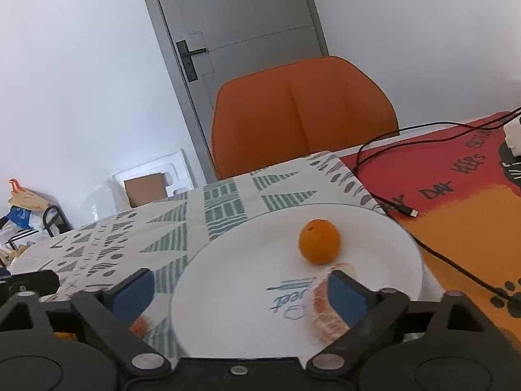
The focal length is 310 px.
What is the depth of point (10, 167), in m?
1.67
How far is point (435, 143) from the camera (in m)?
0.45
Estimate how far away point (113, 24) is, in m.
1.41
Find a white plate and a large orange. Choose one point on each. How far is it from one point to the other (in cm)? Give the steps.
White plate: at (226, 312), depth ≈ 25.5 cm
Large orange: at (320, 240), depth ≈ 26.8 cm
Difference across the image ≈ 10.4 cm
Depth difference = 26.8 − 25.5 = 1.3 cm
Total distance = √(difference across the image² + depth difference²) = √(10.4² + 1.3²) = 10.5 cm
